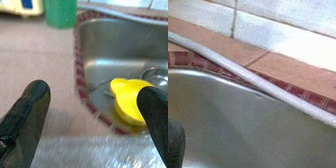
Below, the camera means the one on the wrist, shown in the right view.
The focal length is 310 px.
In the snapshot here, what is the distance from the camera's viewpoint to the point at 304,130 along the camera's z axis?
0.936 feet

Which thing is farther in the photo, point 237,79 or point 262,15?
point 262,15

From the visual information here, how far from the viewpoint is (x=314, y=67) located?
349 mm

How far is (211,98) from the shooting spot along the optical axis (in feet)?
1.056

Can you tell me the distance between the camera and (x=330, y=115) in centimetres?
27.0

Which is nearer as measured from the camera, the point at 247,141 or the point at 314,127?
the point at 314,127

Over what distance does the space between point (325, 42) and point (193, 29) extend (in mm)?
165

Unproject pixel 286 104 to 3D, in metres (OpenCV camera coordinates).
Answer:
(0.032, 0.020, 0.287)

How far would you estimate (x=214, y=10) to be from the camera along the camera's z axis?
1.287ft

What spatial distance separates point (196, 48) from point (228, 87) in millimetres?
59

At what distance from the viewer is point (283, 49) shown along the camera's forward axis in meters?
0.366

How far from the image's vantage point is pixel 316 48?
13.69 inches

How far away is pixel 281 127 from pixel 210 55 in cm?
10.6

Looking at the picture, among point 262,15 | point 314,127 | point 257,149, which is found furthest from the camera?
point 262,15

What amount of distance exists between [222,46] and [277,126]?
0.123 meters

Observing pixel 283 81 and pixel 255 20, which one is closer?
pixel 283 81

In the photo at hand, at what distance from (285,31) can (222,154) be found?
16.0cm

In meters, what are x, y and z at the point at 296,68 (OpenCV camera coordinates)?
(0.049, -0.016, 0.341)

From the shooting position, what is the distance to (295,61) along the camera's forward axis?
35.6cm

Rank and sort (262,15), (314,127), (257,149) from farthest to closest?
(262,15), (257,149), (314,127)

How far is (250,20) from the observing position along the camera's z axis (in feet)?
1.226

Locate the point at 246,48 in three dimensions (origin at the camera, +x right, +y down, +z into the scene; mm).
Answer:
(-7, -41, 367)

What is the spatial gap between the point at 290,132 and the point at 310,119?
1.05 inches
